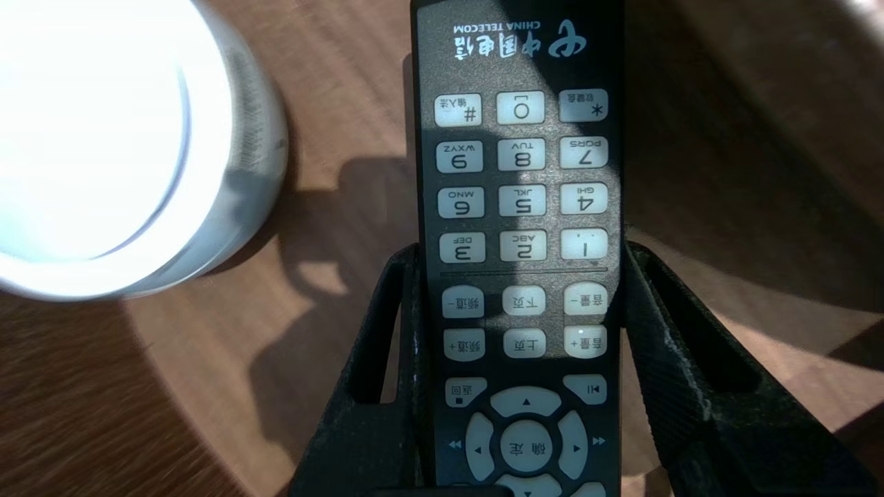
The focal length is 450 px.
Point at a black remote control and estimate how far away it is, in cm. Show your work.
Location: (521, 145)
Endpoints: (422, 248), (622, 248)
Size in pixels = 622 - 422 = 200 px
Real size ≈ 4.5 cm
Distance = focal length * real size / size in pixels = 450 * 4.5 / 200 = 10.1 cm
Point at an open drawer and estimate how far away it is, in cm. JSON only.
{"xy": [332, 332], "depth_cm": 16.7}
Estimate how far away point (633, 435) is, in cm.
15.5
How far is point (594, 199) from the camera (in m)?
0.099
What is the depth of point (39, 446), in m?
0.133
